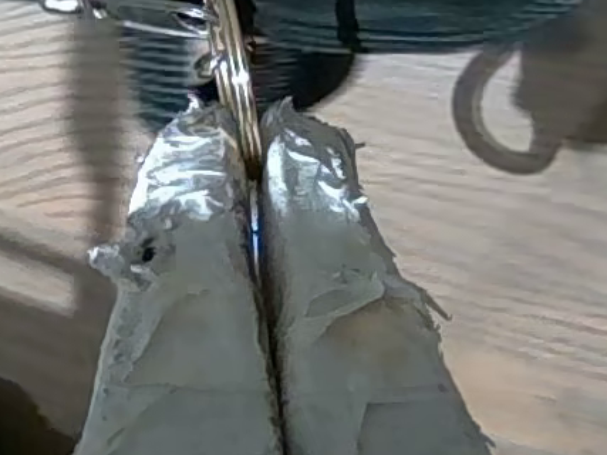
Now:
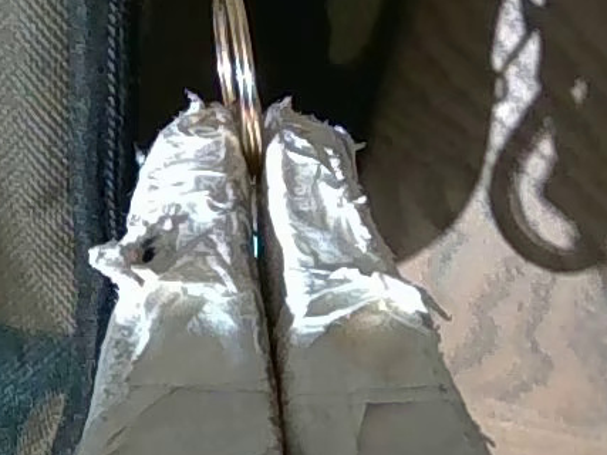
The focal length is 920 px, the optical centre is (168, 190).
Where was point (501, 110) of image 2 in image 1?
out of view
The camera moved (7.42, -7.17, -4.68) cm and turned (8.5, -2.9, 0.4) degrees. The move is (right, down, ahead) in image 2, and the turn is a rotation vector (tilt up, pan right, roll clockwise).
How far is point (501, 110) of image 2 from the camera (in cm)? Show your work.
In image 1: out of view, so can't triangulate
Depth ≈ 26.3 cm
